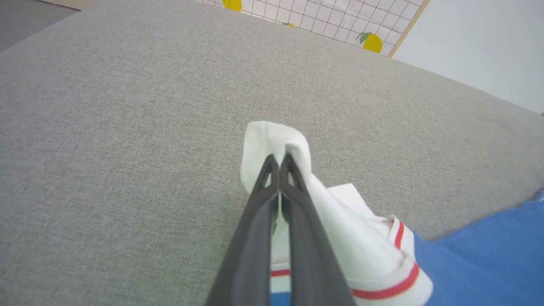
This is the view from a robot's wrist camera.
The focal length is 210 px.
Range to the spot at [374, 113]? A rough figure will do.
around 0.24 meters

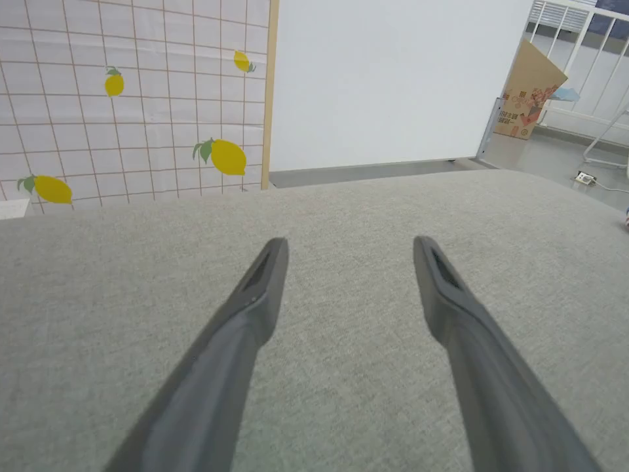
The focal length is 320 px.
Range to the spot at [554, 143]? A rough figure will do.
around 2.24 meters

